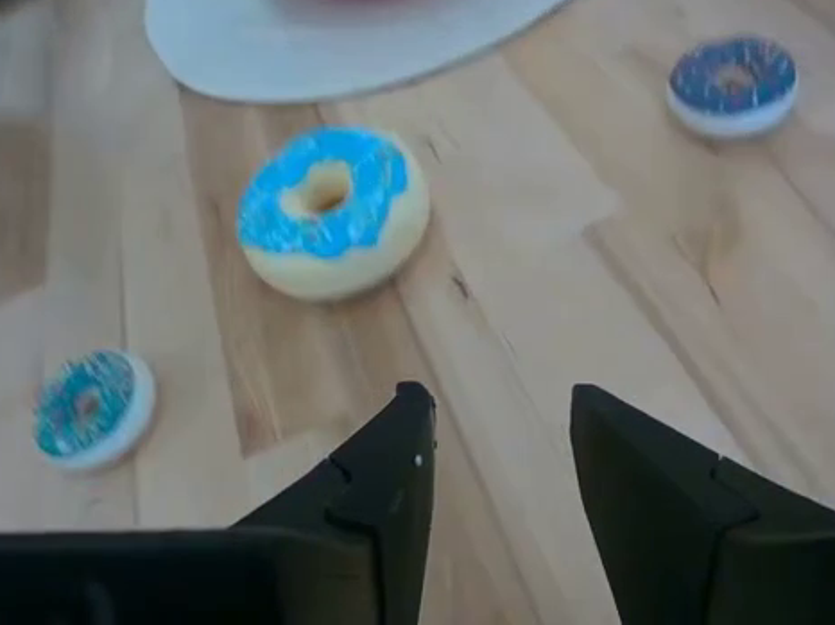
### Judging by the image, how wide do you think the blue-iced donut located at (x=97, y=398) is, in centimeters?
4.7 cm or so.

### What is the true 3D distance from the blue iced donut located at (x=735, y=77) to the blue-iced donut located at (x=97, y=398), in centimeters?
Just about 28.4 cm.

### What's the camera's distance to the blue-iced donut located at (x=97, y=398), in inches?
Somewhere near 8.9 in.

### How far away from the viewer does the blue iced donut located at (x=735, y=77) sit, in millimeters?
The blue iced donut located at (x=735, y=77) sits about 234 mm away.

